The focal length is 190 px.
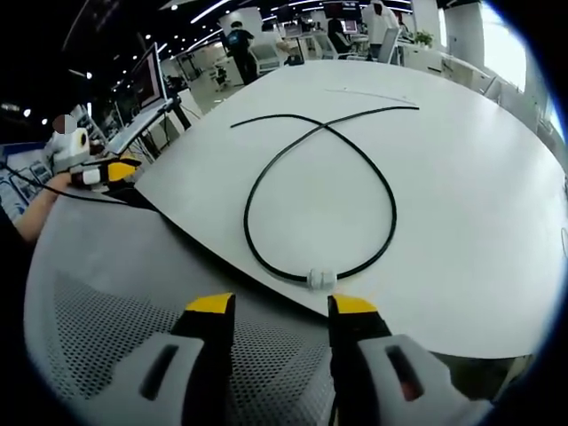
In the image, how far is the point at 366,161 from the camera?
0.293m

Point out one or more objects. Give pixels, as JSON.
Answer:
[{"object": "small pale cable gland", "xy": [319, 280]}]

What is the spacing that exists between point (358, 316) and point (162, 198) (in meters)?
0.461

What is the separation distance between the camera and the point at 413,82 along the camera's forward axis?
491 mm

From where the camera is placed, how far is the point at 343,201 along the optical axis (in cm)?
26.1

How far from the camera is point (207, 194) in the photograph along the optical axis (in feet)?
1.121

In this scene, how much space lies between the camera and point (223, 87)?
13.171 ft

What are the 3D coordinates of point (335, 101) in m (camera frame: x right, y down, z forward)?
(0.142, -0.324, 0.449)

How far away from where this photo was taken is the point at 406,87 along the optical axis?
46.3 cm

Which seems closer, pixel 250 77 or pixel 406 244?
pixel 406 244

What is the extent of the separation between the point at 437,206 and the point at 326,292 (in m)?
0.210

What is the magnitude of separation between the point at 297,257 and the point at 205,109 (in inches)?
165.99

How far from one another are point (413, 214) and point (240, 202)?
270 mm

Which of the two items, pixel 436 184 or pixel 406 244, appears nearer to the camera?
pixel 406 244

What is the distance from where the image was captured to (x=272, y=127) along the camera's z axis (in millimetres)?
429

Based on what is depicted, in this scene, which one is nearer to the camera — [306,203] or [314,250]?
[314,250]

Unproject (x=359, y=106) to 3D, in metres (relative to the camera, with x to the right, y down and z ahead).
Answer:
(0.198, -0.288, 0.408)

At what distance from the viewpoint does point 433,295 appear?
15.4 centimetres
